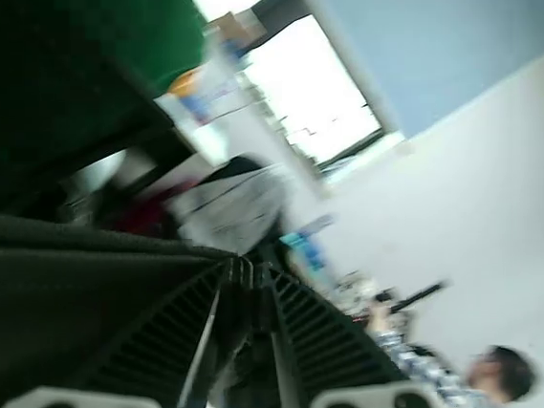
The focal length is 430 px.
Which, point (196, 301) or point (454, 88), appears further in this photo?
point (454, 88)

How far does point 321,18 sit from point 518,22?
123.8 centimetres

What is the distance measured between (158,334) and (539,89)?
3.46 metres

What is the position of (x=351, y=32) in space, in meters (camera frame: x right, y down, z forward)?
(0.510, -1.106, 2.786)

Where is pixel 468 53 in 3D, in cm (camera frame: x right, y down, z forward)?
(127.7, -97.9, 280.2)

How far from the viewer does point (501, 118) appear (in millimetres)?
3000

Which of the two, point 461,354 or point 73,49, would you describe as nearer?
point 73,49

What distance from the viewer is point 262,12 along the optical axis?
2.83 meters

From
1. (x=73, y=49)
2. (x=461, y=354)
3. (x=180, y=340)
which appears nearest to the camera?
(x=180, y=340)

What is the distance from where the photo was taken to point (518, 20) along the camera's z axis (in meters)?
2.71

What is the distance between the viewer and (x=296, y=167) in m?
3.20

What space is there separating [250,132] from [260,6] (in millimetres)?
818

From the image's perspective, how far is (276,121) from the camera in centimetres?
311.4

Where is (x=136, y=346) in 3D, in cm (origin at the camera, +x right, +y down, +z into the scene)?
(-2.9, 3.1, 9.3)

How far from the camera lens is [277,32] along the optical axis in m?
2.89

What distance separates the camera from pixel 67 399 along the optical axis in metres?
0.07

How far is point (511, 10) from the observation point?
8.821 feet

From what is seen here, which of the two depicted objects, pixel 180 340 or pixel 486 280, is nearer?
pixel 180 340

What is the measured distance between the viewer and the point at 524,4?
8.777 ft

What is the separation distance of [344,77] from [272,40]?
21.75 inches

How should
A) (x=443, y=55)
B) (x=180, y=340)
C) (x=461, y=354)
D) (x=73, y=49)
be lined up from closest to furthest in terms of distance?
(x=180, y=340) < (x=73, y=49) < (x=443, y=55) < (x=461, y=354)

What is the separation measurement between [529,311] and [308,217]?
6.439 feet

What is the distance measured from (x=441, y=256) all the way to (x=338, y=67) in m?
1.68
